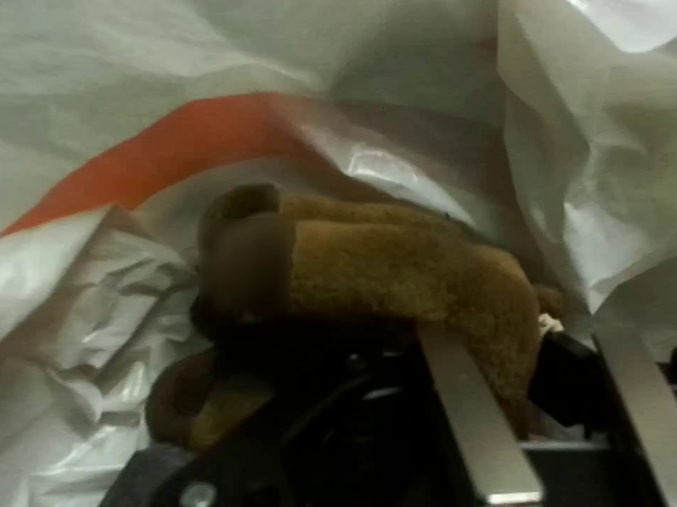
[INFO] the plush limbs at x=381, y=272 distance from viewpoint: 12.0cm
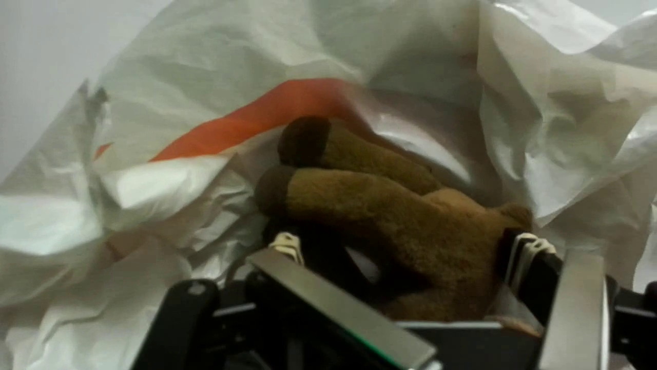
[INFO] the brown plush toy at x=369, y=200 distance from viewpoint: 13.9cm
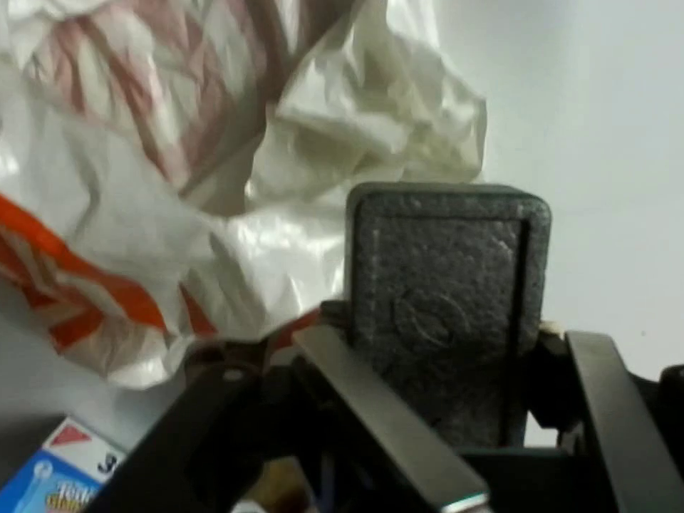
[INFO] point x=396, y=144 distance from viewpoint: 31.7cm
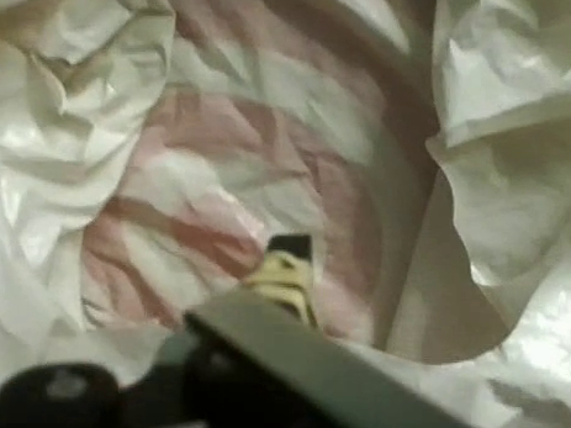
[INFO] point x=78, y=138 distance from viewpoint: 34.7cm
